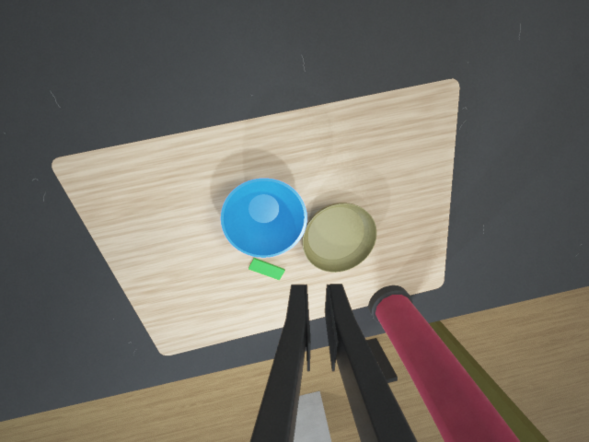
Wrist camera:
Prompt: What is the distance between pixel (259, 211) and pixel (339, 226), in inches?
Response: 5.6

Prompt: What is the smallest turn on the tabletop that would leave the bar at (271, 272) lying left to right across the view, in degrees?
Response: 28

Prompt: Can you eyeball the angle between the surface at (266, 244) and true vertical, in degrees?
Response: 33

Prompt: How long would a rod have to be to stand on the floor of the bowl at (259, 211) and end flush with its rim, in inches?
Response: 2.0

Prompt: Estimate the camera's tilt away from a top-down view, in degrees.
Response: 24

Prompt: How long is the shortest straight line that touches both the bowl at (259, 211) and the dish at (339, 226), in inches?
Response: 0.8

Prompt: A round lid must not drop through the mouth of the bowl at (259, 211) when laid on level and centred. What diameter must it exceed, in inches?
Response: 4.6

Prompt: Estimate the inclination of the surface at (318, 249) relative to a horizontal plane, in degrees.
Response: 1

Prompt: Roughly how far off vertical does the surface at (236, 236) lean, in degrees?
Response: 30

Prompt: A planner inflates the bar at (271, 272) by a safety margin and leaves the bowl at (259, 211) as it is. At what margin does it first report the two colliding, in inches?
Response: 2.0

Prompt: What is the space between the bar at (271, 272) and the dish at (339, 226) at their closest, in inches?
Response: 2.1

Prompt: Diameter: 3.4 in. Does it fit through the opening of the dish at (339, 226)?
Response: Yes.

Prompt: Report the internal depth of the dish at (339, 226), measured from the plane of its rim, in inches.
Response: 0.9

